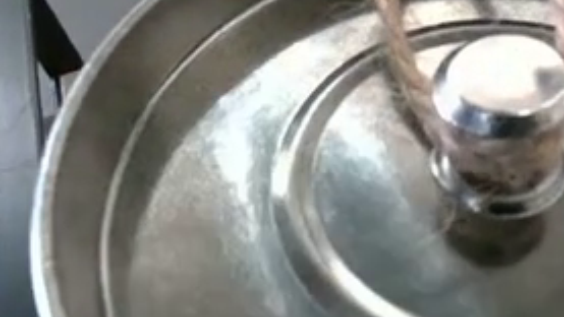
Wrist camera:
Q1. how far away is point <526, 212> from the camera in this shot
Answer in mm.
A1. 83mm

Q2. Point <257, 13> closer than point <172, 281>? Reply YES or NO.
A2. NO

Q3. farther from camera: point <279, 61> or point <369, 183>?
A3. Point <279, 61>

